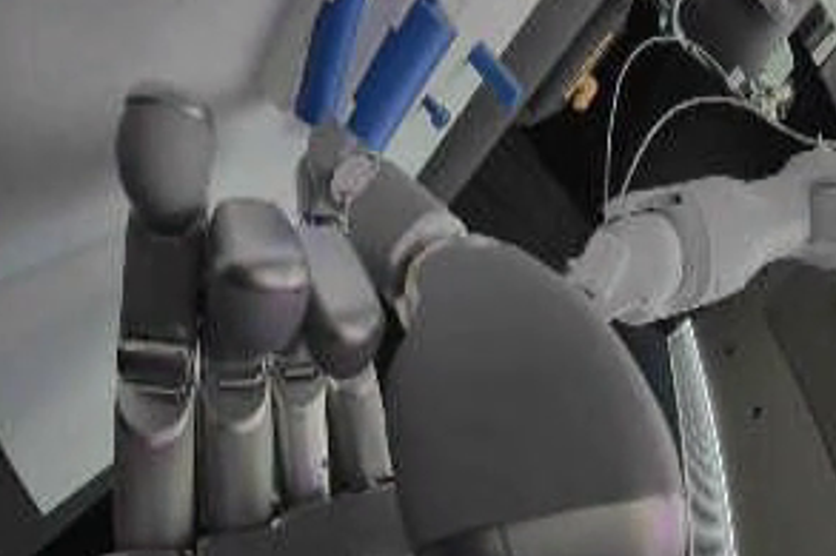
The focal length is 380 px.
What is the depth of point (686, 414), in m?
2.080
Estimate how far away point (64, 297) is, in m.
0.114
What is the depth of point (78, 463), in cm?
19.5
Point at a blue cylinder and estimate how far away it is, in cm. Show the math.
Pixel: (415, 49)
Edges: (377, 56), (424, 85)
Apparent span = √((424 - 377)² + (85 - 56)²) = 55 px
Real span ≈ 2.2 cm
Distance from the camera = focal length · real span / apparent span = 380 · 2.2 / 55 = 15.2 cm
